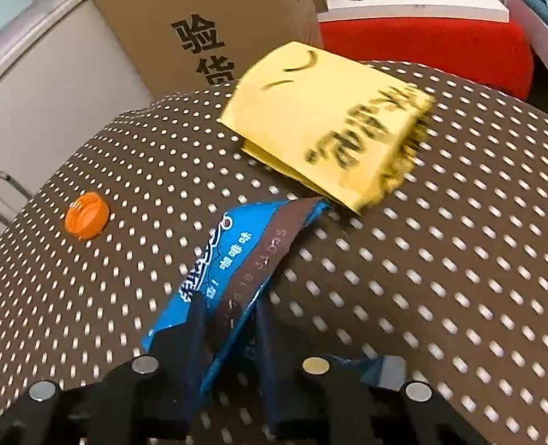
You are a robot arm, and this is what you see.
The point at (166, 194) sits 19.4cm from the camera.
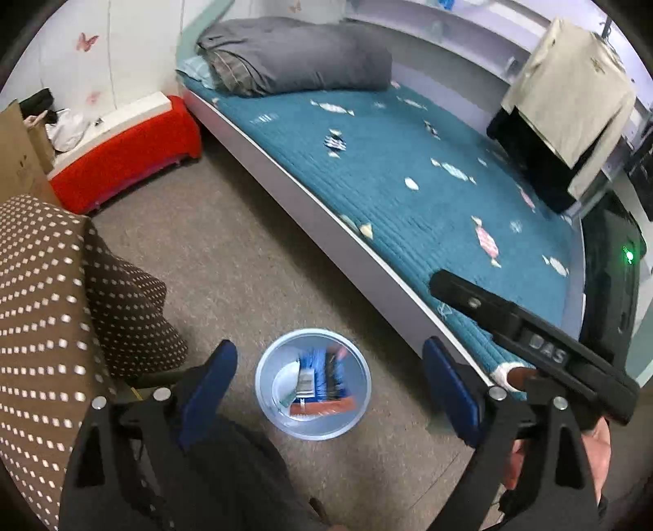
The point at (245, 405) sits 65.2cm from the camera.
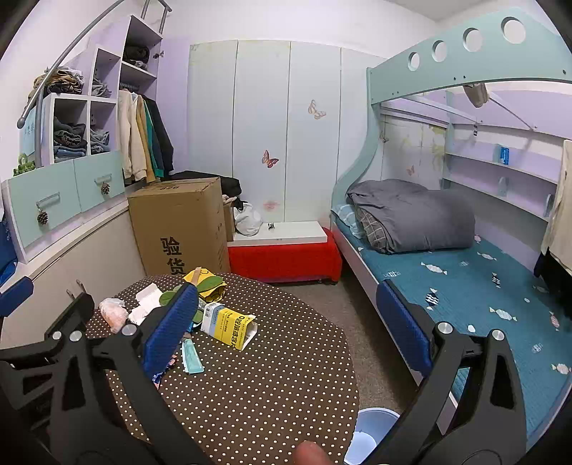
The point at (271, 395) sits 24.2cm from the camera.
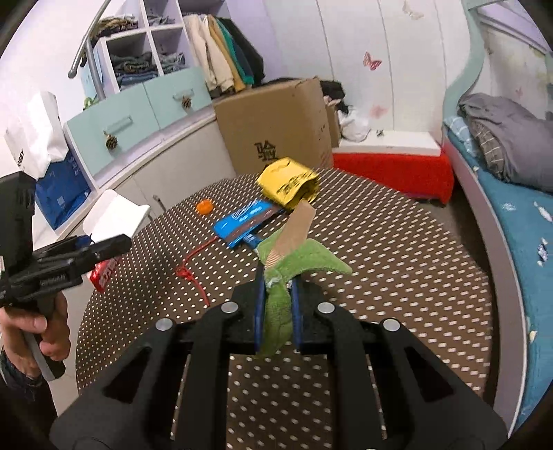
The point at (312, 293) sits 9.1cm from the camera.
